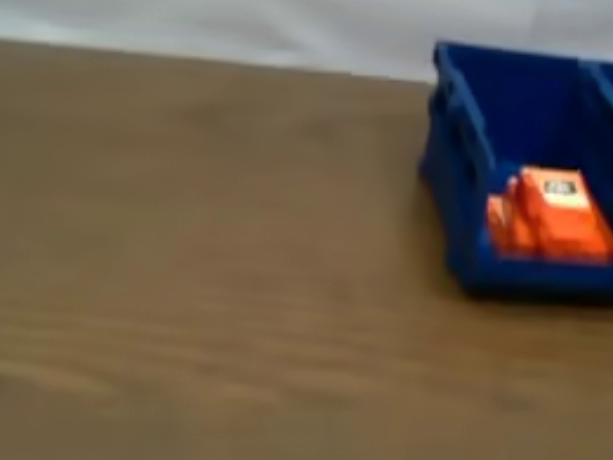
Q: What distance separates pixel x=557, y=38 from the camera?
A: 0.591 m
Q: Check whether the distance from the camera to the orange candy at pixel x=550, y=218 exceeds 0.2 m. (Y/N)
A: Y
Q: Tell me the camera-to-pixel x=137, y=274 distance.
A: 0.381 m
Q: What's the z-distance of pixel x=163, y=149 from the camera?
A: 0.481 m
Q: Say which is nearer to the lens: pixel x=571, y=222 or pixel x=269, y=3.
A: pixel x=571, y=222
